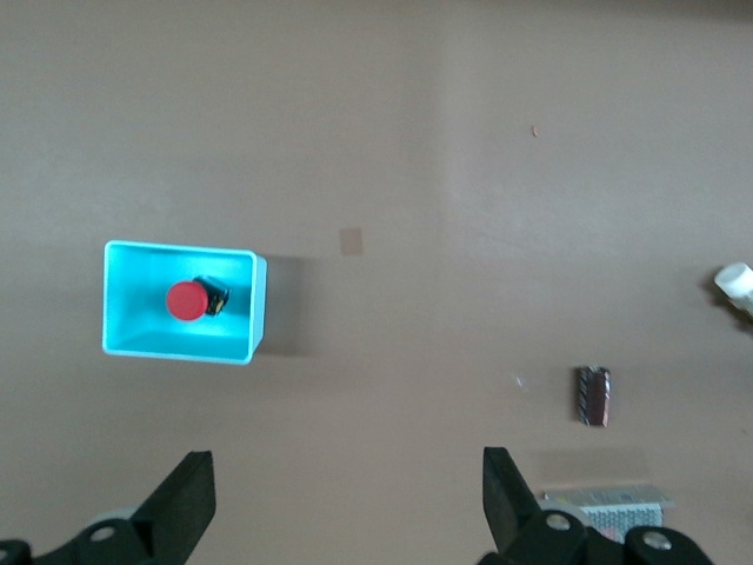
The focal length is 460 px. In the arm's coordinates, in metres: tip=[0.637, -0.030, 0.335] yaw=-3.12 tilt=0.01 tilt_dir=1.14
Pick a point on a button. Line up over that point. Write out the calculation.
Button: at (185, 300)
Going straight down, the gripper lands at: (372, 314)
Offset right in the picture ≈ -0.171 m
Offset up in the picture ≈ 0.028 m
Picture right, in the arm's axes = (cos(yaw), sin(yaw)) = (cos(-3.12), sin(-3.12)) = (-1.000, -0.022)
Picture up, in the arm's axes = (-sin(yaw), cos(yaw)) = (0.022, -1.000)
Move = offset right × picture right + offset up × picture up = -0.171 × (-1.000, -0.022) + 0.028 × (0.022, -1.000) = (0.172, -0.024) m
Goal = tip + move = (0.637, -0.030) + (0.172, -0.024) = (0.809, -0.054) m
Distance to move = √(0.172² + (-0.024)²) = 0.174 m
Already lined up (within 0.02 m)? 0.174 ≥ 0.02, so no
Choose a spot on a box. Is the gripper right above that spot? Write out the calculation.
Box: at (124, 336)
Going straight down, the gripper lands at: (372, 314)
Offset right in the picture ≈ -0.250 m
Offset up in the picture ≈ -0.011 m
Picture right, in the arm's axes = (cos(yaw), sin(yaw)) = (cos(-3.12), sin(-3.12)) = (-1.000, -0.022)
Picture up, in the arm's axes = (-sin(yaw), cos(yaw)) = (0.022, -1.000)
Move = offset right × picture right + offset up × picture up = -0.250 × (-1.000, -0.022) + (-0.011) × (0.022, -1.000) = (0.250, 0.017) m
Goal = tip + move = (0.637, -0.030) + (0.250, 0.017) = (0.887, -0.013) m
Distance to move = √(0.250² + 0.017²) = 0.251 m
Lined up (within 0.02 m)? 0.251 ≥ 0.02, so no
